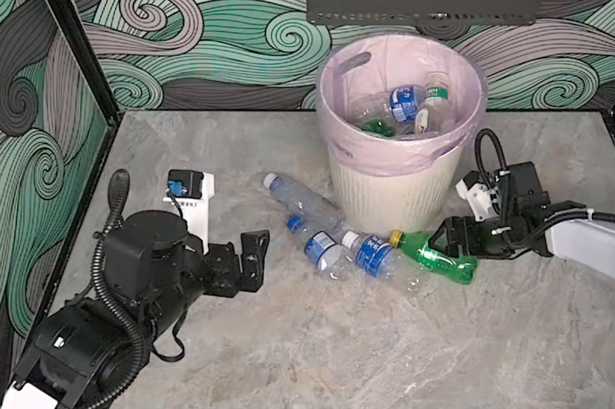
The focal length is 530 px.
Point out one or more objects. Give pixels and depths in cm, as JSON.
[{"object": "clear bottle white cap", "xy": [300, 200], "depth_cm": 102.5}]
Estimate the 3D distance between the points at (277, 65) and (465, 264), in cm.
57.9
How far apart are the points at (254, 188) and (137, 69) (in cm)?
39.0
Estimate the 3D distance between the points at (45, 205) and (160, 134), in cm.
27.6
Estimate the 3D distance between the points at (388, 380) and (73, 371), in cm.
54.3
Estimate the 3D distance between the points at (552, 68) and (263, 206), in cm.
70.2
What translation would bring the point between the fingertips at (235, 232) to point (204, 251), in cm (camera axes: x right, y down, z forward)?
-1.2, 0.6, -10.4
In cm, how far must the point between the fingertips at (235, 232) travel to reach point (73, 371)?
28.4
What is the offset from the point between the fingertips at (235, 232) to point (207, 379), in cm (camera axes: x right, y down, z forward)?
-7.5, 25.8, 15.8
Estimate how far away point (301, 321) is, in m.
0.914
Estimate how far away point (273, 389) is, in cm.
84.4
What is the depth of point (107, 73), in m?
1.190
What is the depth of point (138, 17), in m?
1.089
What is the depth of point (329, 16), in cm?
105.7
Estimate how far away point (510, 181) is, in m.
0.791
